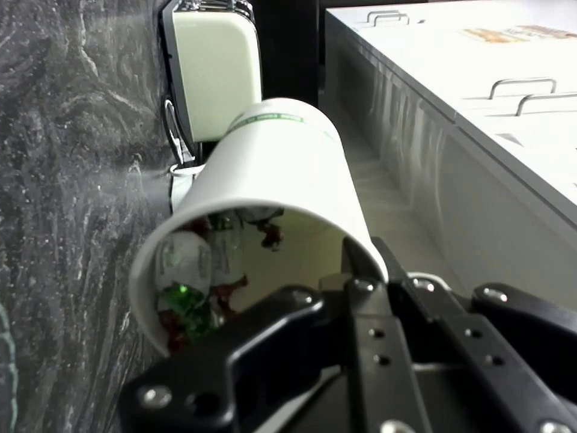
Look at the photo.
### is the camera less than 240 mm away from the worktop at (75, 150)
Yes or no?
no

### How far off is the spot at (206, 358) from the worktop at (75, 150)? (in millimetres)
348 mm

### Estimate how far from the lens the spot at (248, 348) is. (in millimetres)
99 mm

